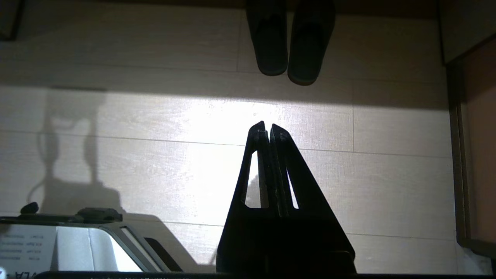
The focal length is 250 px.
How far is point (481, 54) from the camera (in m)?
0.571
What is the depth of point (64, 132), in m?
0.629
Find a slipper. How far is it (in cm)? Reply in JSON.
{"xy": [262, 34], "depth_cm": 65.2}
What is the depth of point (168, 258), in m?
0.574
